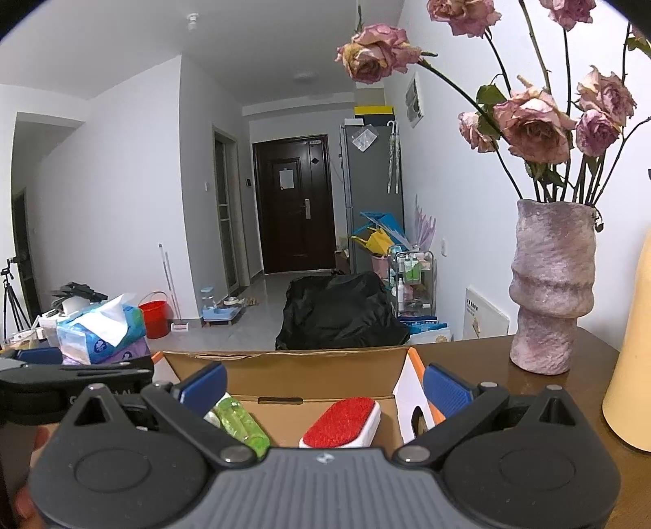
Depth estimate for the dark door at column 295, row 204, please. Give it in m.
4.48m
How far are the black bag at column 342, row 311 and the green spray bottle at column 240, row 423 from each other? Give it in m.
1.19m
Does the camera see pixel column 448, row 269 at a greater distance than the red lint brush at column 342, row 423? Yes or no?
Yes
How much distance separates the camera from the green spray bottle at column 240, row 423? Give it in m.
0.28m
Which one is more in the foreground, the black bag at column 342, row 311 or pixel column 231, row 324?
The black bag at column 342, row 311
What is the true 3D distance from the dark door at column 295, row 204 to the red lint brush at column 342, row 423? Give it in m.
4.51m
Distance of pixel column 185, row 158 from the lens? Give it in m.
2.41m
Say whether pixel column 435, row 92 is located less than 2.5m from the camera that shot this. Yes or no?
Yes
